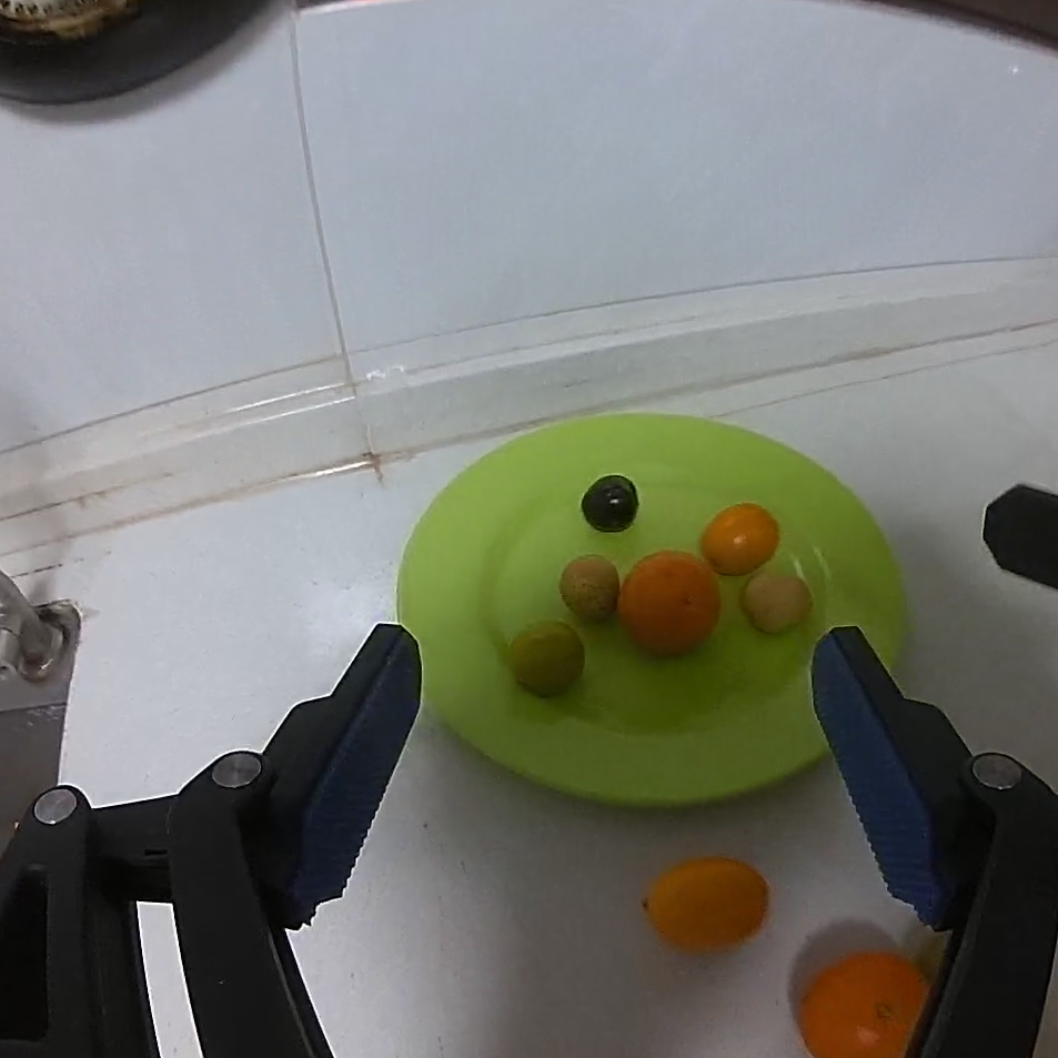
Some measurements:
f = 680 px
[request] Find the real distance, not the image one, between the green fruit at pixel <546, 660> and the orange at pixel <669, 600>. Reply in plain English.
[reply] 51 millimeters
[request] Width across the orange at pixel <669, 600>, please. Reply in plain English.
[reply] Probably around 39 millimeters.
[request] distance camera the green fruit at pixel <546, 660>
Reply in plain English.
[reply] Depth: 244 millimeters.
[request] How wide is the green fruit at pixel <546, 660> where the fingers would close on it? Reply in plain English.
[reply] About 29 millimeters.
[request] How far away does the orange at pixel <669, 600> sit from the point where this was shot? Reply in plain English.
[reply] Close to 253 millimeters.
